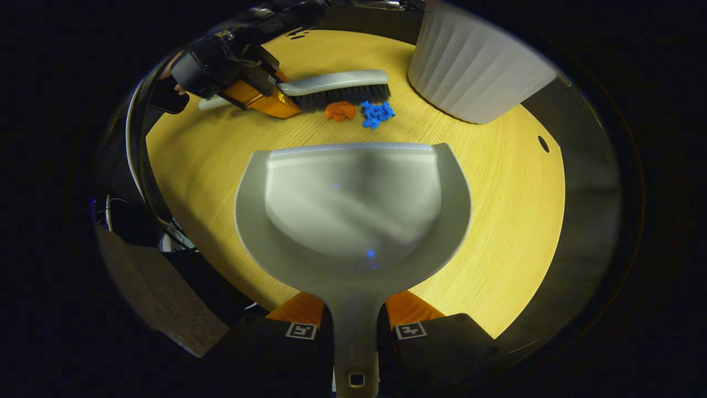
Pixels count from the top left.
Looking through the camera, the point at 424,313 is about 8.1 cm away.
The 3D distance between the point at 397,80 and the point at 394,266 comes to 32.3 cm.
Looking through the camera, the point at 394,266 is about 14.7 cm away.
